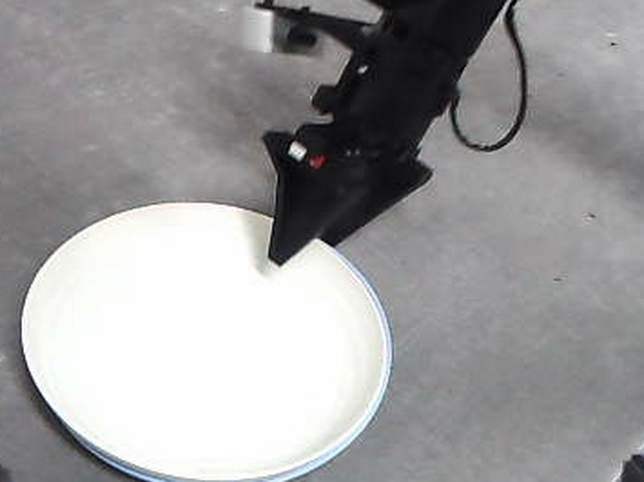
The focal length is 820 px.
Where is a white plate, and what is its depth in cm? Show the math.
Pixel: (207, 366)
Edges: (24, 347), (389, 347)
Apparent span = 389 - 24 = 365 px
Actual span ≈ 20.6 cm
Depth = focal length · actual span / apparent span = 820 · 20.6 / 365 = 46.3 cm
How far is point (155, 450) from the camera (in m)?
0.429
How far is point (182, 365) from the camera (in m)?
0.467
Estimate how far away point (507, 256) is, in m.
0.577
